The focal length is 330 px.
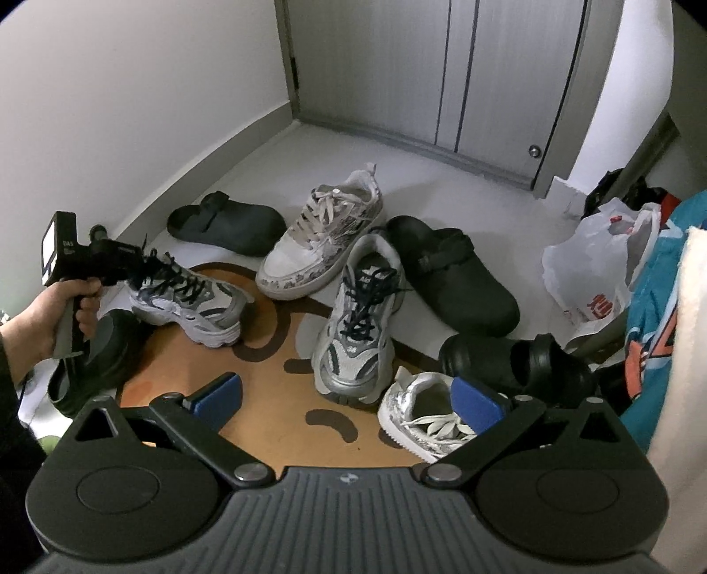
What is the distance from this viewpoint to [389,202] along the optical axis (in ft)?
2.233

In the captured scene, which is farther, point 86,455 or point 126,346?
point 126,346

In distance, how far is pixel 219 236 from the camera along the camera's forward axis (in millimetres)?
588

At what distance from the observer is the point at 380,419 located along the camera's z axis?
1.368ft

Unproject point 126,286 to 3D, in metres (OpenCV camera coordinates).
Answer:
(-0.480, -0.024, 0.595)

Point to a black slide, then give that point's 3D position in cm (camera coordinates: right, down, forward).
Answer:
[512,358], at (22.0, 8.1, 39.8)

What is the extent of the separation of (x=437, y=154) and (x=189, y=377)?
738 mm

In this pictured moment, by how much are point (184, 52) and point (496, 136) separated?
728 mm

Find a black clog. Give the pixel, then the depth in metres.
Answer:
[450,274], 0.491 metres

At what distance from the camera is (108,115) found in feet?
1.410

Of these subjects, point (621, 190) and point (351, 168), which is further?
point (351, 168)

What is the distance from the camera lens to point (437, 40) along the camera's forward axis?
52.7cm

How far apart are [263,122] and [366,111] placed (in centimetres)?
28.6

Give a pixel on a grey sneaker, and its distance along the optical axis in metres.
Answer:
[360,318], 0.413 metres

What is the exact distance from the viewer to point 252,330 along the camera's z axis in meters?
0.524

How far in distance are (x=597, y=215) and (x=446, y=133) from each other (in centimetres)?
42.4

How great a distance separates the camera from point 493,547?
35mm

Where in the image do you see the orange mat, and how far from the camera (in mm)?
[264, 410], 452 mm

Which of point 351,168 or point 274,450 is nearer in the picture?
point 274,450

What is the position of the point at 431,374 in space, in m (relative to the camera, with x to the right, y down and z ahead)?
(0.097, 0.089, 0.371)

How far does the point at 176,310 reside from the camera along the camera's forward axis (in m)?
0.465

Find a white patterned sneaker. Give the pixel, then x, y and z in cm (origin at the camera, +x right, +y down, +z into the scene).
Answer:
[322, 243], at (-4.3, -8.9, 53.5)

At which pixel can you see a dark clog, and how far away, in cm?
(225, 223), 57.4 cm
